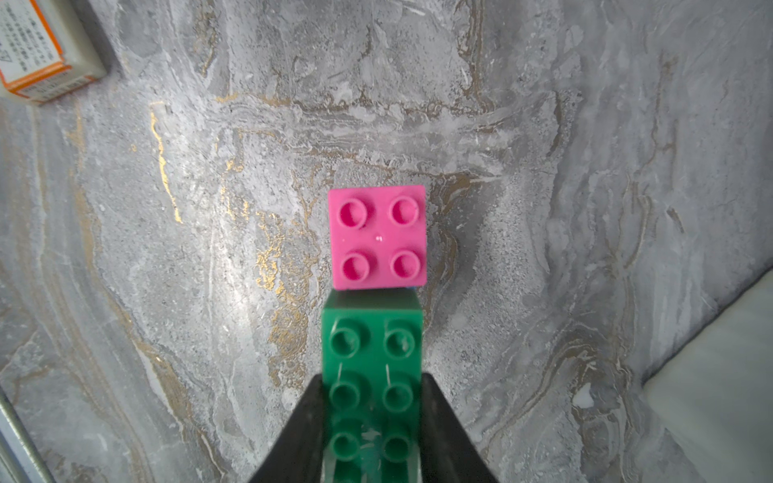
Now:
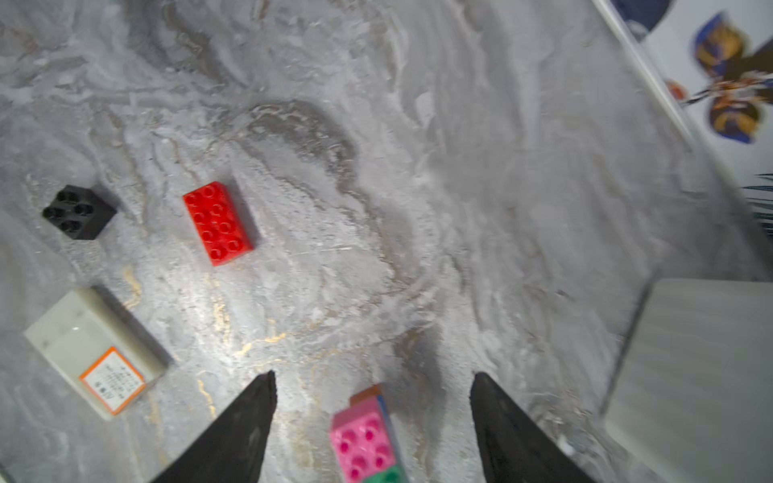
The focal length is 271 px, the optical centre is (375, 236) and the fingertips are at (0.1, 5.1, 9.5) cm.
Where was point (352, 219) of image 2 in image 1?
out of view
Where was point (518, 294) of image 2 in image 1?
[619, 191]
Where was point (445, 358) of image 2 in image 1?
[492, 231]
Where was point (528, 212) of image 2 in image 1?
[686, 80]
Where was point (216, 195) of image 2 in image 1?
out of view
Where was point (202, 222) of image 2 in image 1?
out of view
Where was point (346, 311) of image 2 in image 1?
[386, 107]
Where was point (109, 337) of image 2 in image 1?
out of view
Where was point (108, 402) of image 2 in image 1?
[3, 67]
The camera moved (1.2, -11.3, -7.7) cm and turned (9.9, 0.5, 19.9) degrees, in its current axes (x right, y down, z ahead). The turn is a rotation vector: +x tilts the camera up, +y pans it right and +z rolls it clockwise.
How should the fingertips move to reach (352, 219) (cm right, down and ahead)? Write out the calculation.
In image 1: out of view, so can't triangulate
Depth ≈ 26.8 cm
Right of the camera = (x - centre x) * depth / focal length = (352 - 375) * 26.8 / 271 = -2.3 cm
Down from the camera = (y - centre y) * depth / focal length = (219 - 236) * 26.8 / 271 = -1.7 cm
From the fingertips = (right, down, depth) - fingertips = (-2.3, -1.7, 26.8) - (0.1, 5.1, 9.5) = (-2.4, -6.8, 17.3) cm
Would the fingertips close on that exact spot? no
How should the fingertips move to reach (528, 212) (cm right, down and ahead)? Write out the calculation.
In image 1: (686, 80)
Lens distortion: small
Without the rotation = (686, 80) rotated by (-9.9, -0.5, -19.9) degrees = (593, 55)
Disparity in y = 55 - 212 = -157 px
Pixels from centre = 55 - 236 = -181 px
Depth = (focal length * move down - pixels from centre * move ahead) / disparity = (271 * (-11.3) - (-181) * (-7.7)) / (-157) = (-3062.3 - 1393.7) / (-157) = -4456 / (-157) = 28.4 cm
Right of the camera = (x - centre x) * depth / focal length = (528 - 375) * 28.4 / 271 = 16.0 cm
Down from the camera = (y - centre y) * depth / focal length = (212 - 236) * 28.4 / 271 = -2.5 cm
From the fingertips = (right, down, depth) - fingertips = (16.0, -2.5, 28.4) - (0.1, 5.1, 9.5) = (15.9, -7.6, 18.9) cm
Would the fingertips close on that exact spot? no
